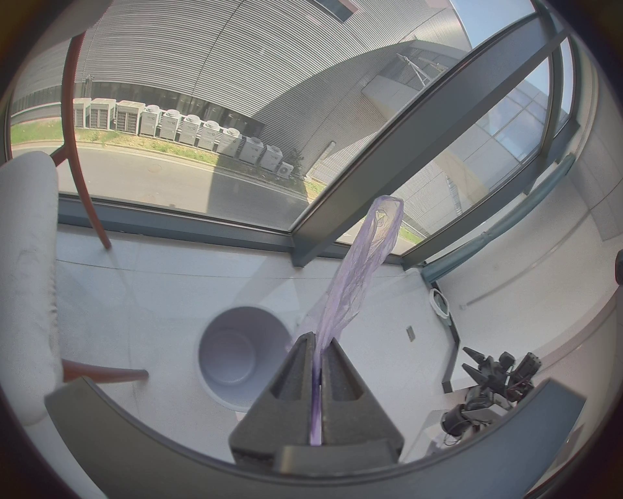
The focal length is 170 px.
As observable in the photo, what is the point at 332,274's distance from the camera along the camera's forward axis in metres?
0.959

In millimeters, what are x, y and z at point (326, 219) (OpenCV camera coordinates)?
(58, -122, 657)

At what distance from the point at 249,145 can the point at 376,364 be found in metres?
1.140

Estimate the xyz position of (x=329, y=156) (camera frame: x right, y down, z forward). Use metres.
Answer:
(0.061, -0.321, 0.531)

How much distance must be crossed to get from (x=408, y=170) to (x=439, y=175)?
0.564 m

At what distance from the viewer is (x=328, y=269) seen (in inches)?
37.99

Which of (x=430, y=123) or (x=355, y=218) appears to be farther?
(x=355, y=218)

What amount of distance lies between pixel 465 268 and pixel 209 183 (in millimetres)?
3076

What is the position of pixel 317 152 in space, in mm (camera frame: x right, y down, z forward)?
(20, -323, 510)

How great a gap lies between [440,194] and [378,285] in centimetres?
78.4

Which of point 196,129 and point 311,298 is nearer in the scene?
point 196,129

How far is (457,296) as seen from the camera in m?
2.038

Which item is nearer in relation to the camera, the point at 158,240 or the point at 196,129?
the point at 196,129

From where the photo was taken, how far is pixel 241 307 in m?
0.344

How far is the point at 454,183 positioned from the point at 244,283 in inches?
52.20

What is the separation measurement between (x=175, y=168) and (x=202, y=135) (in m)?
0.143

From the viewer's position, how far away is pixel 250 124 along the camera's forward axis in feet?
1.244

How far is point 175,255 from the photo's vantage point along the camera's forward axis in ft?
1.614

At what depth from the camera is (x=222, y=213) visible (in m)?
0.615

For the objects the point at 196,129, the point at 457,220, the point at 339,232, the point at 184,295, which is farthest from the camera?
the point at 457,220

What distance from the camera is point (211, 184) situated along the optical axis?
49.7cm

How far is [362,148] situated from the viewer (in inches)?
20.71

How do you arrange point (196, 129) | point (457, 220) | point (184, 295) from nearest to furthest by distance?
point (196, 129) → point (184, 295) → point (457, 220)
